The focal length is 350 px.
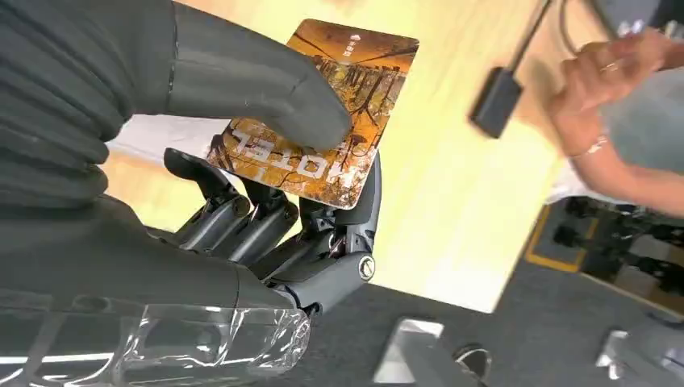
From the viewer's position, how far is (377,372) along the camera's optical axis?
57.61 inches

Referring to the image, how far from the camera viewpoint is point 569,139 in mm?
464

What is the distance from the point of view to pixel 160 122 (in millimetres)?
251

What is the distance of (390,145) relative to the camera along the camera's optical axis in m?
0.355

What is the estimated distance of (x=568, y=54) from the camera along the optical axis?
18.70 inches

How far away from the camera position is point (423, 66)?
35.4cm

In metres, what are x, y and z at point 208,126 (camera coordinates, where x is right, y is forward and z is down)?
(-0.102, 0.265, -0.053)

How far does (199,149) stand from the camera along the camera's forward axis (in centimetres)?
26.4

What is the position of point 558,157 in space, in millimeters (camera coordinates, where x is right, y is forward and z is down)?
(325, 521, -58)

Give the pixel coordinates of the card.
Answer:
[373, 98]

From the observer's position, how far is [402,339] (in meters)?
1.444
